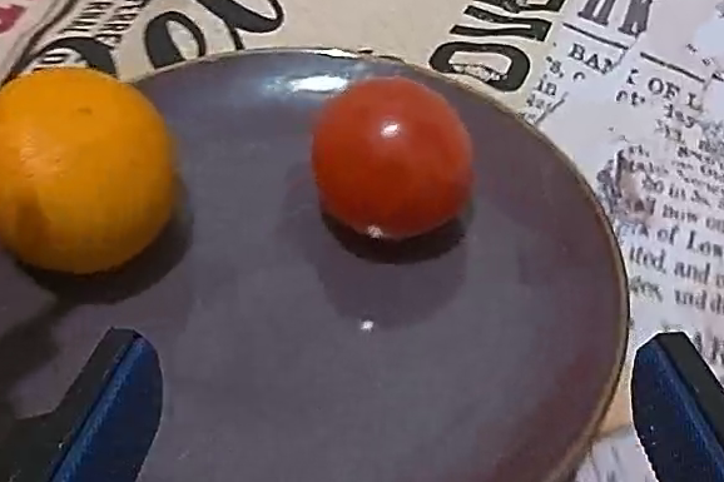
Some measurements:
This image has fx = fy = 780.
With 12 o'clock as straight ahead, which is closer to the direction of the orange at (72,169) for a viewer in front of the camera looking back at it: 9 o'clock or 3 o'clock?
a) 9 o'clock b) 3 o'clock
b
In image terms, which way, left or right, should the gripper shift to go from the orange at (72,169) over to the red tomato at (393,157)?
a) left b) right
b
